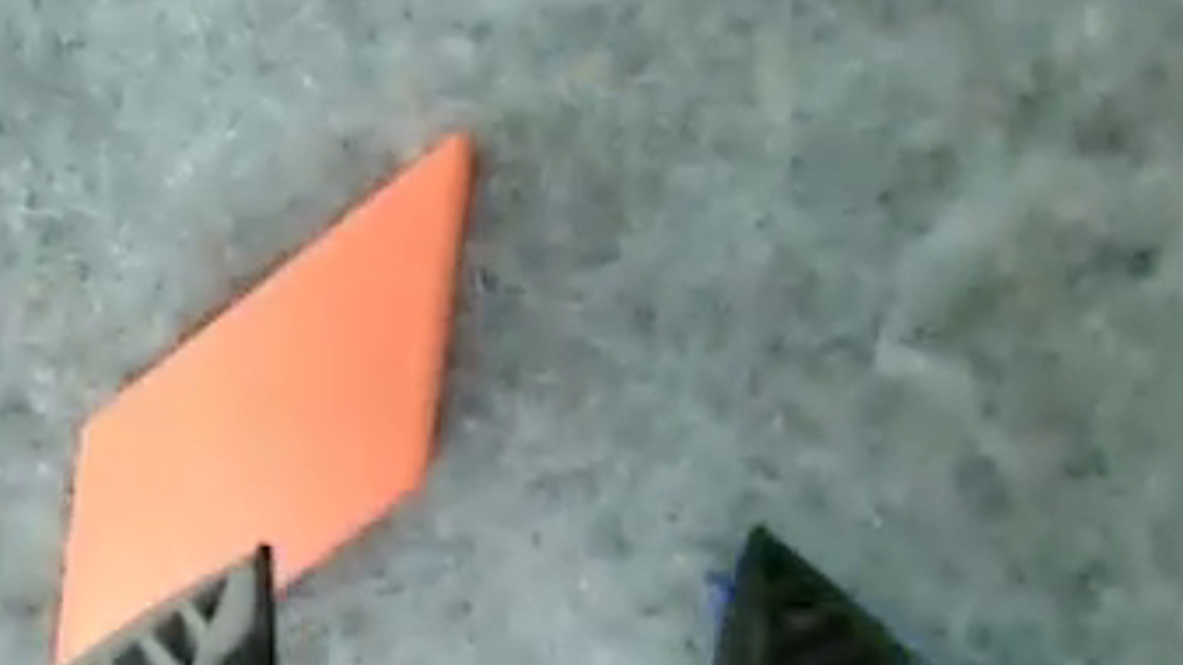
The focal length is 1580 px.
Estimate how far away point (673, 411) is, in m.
0.163
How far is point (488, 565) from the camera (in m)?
0.166
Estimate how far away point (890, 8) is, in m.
0.158
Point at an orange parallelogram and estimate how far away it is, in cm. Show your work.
Location: (281, 432)
Edge pixels: (203, 326), (361, 527)
Size in pixels = √((361 - 203)² + (527 - 326)²) = 256 px
Actual size ≈ 2.6 cm
Depth = focal length · actual size / size in pixels = 1580 · 2.6 / 256 = 16.0 cm
